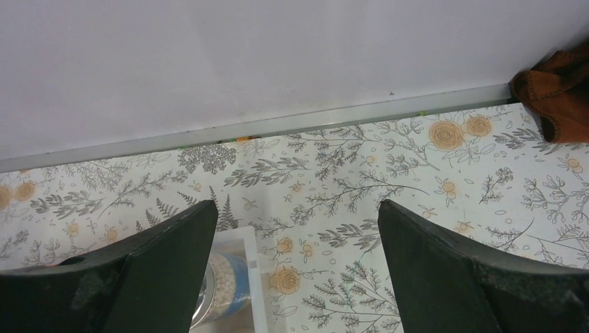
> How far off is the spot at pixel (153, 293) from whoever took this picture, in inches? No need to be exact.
3 in
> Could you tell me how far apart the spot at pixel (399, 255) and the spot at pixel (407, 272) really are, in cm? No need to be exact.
1 cm
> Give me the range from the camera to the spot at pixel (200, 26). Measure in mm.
254 mm
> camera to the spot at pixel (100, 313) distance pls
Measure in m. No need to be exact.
0.06 m
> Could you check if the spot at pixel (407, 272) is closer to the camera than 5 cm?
no
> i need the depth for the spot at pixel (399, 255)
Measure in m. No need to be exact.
0.12 m
